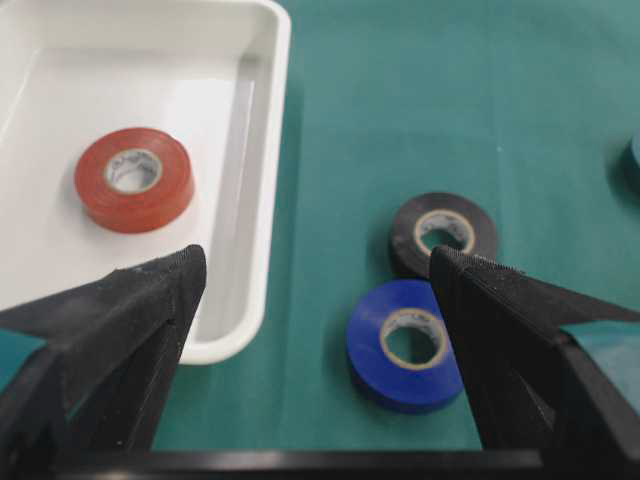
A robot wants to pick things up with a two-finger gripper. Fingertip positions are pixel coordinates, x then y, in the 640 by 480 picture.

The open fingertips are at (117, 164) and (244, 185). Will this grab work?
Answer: No

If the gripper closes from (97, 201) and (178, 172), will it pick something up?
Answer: No

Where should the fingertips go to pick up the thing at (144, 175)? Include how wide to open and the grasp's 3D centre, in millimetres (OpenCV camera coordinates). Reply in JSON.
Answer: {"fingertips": [[70, 207], [203, 167]], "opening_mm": 90, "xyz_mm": [-115, -32, 424]}

